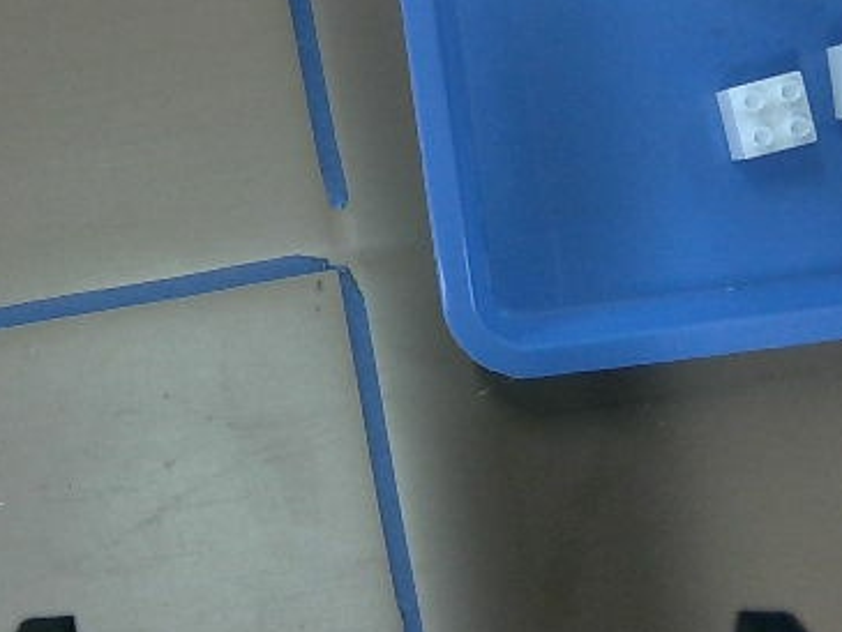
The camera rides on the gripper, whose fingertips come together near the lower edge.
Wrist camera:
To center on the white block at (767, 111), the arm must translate right.
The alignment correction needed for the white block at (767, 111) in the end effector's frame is 18.0 cm right and 8.1 cm up.
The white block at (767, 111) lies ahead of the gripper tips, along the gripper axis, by 31.8 cm.
